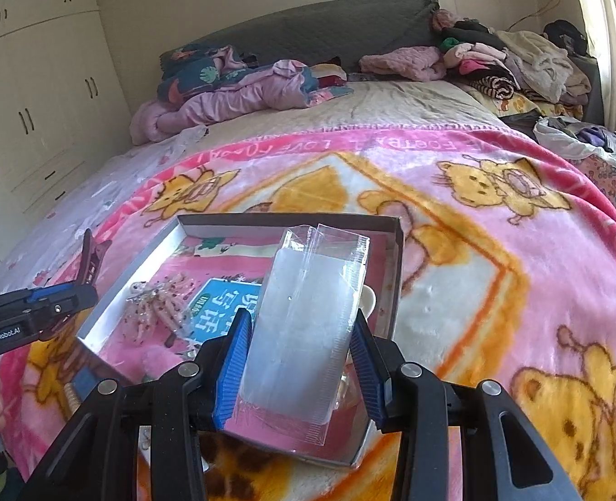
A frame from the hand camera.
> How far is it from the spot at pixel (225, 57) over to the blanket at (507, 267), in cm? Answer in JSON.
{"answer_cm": 160.8}
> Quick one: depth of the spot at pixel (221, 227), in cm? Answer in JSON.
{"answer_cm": 35.8}
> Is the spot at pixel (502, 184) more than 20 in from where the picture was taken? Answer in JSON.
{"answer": false}
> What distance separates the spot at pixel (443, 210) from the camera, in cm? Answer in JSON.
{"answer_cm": 32.5}
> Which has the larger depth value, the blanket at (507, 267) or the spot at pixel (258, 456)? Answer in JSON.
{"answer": "blanket at (507, 267)"}
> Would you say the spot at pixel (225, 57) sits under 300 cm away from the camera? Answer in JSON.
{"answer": true}
